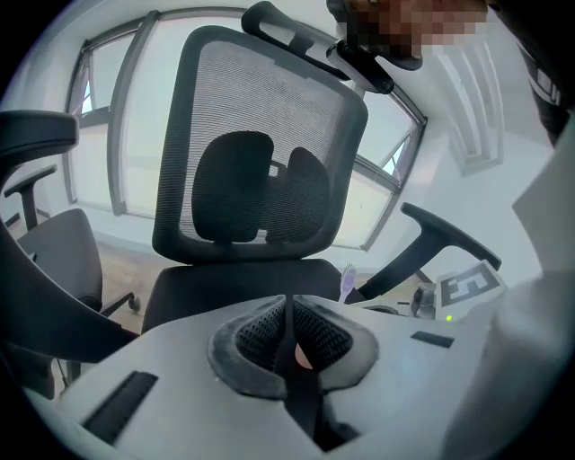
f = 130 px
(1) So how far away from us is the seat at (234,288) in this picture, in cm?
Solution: 27.6cm or so.
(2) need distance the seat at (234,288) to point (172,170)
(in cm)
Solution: The distance is about 26.4cm.
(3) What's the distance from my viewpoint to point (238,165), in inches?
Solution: About 9.4in.
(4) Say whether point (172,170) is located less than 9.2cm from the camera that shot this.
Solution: No.
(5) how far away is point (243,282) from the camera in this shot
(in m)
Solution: Roughly 0.296m from the viewpoint.
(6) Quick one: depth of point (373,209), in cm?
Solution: That's 127.6cm.
